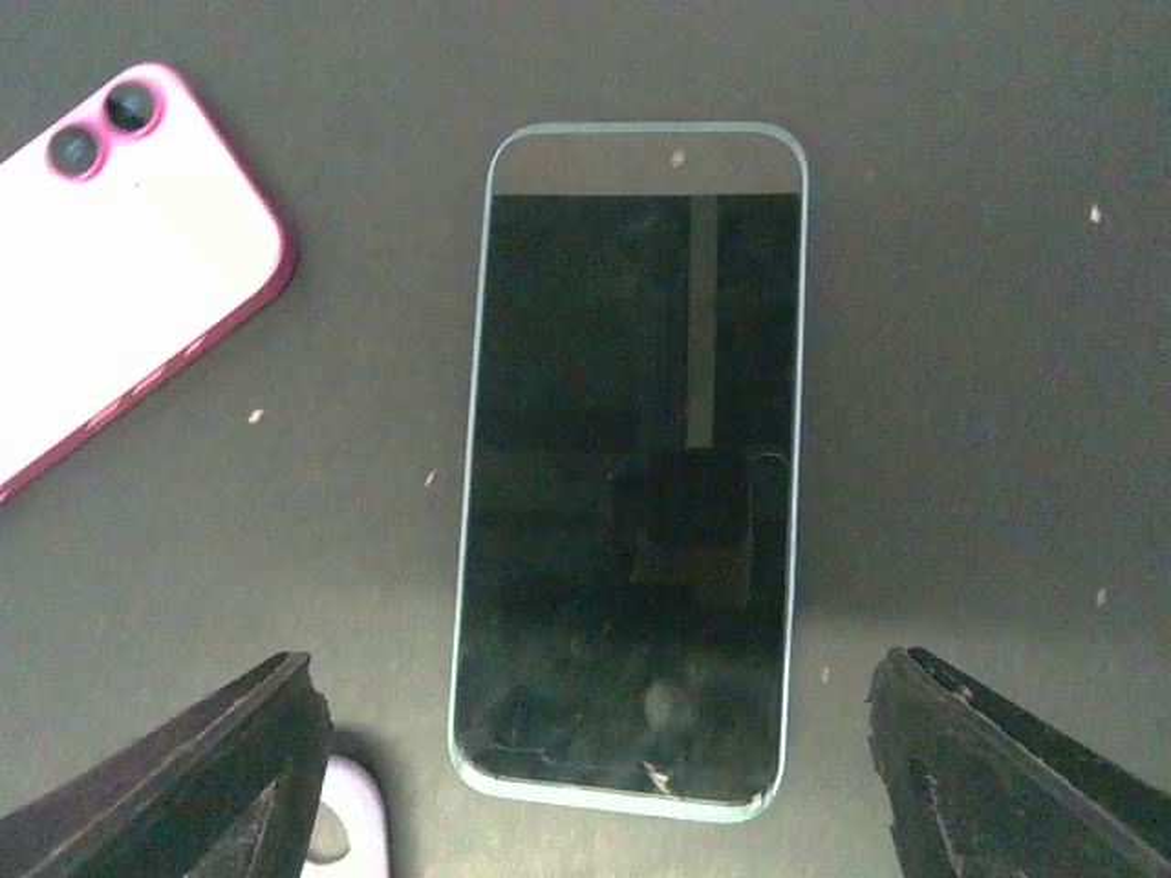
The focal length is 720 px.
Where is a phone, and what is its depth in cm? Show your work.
Location: (628, 544)
Opposite edges: (611, 809), (657, 124)
Size in the image = √((657 − 611)² + (809 − 124)²) = 687 px
Actual size ≈ 15.6 cm
Depth = focal length × actual size / size in the image = 720 × 15.6 / 687 = 16.3 cm
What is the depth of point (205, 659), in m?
0.169
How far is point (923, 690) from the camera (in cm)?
8.1
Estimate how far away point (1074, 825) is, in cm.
5.7
